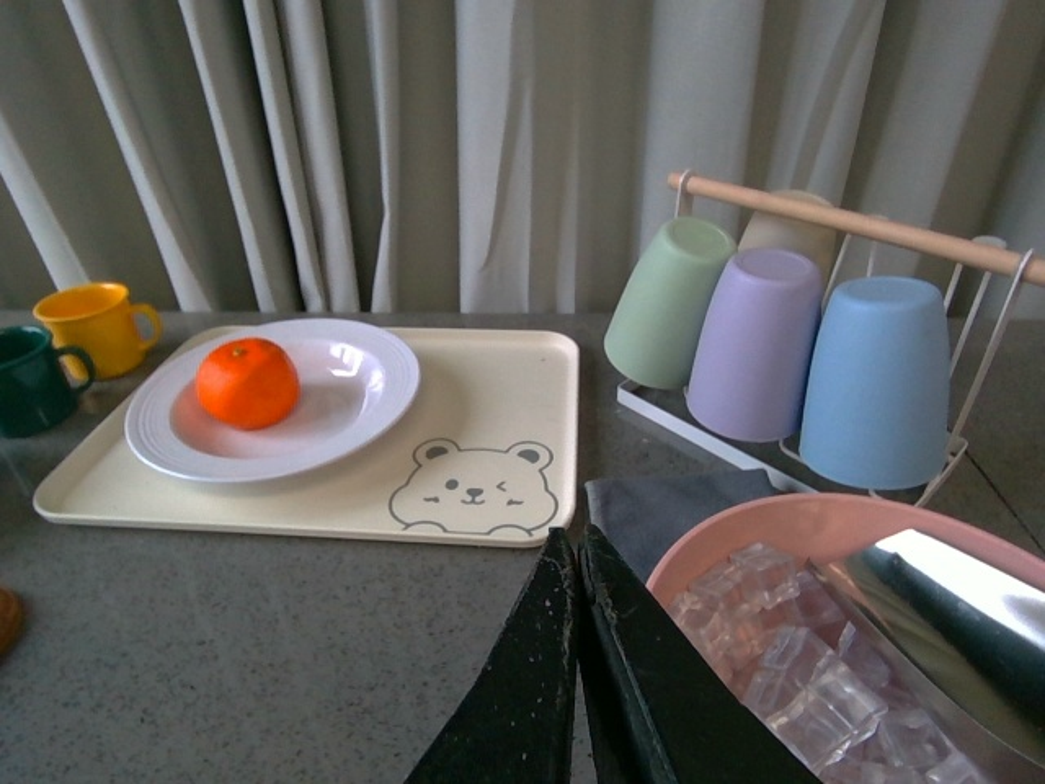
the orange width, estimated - 7.2 cm
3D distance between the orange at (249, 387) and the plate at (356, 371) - 9.8 cm
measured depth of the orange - 48.5 cm
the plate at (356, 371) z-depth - 55.8 cm
